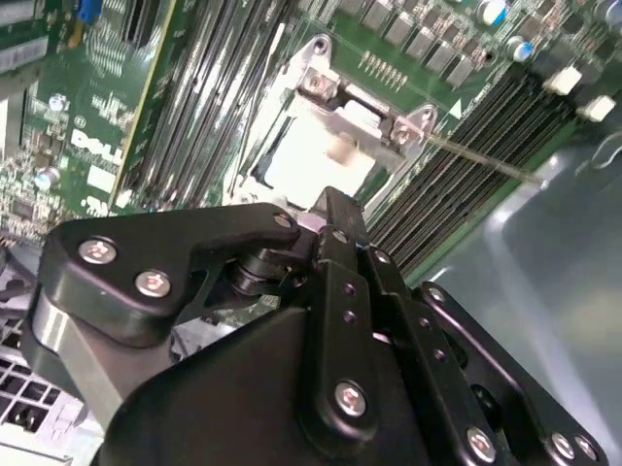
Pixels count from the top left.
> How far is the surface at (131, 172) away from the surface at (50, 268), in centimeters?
approx. 12.5 centimeters
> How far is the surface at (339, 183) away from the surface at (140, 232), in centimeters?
approx. 12.4 centimeters
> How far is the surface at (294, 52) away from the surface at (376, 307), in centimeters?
approx. 11.3 centimeters
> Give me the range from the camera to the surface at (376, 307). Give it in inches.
approx. 4.2 inches
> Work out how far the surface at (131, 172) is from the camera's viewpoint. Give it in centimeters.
approx. 17.9 centimeters
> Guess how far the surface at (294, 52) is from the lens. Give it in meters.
approx. 0.161 meters
